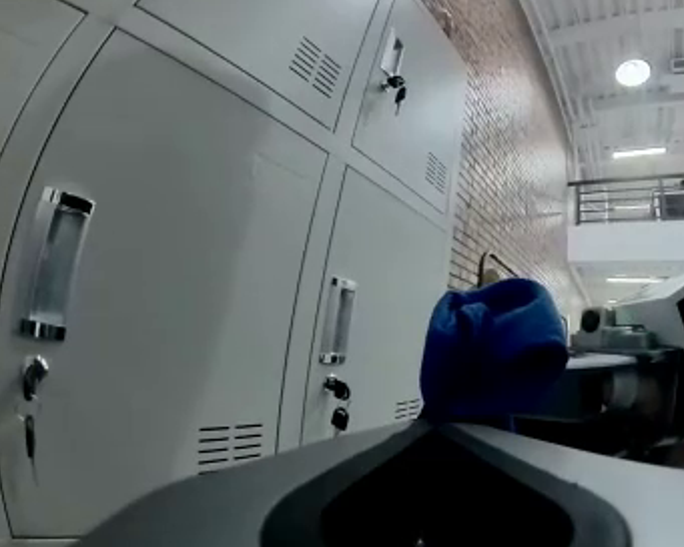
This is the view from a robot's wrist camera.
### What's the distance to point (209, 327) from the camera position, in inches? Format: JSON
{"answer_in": 11.1}

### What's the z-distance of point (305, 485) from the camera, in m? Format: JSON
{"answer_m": 0.068}

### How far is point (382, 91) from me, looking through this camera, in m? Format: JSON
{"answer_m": 0.436}

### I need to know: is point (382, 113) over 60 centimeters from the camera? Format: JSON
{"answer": false}

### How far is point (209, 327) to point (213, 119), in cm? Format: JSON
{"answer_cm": 19.5}

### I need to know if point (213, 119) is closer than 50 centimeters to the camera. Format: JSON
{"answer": true}

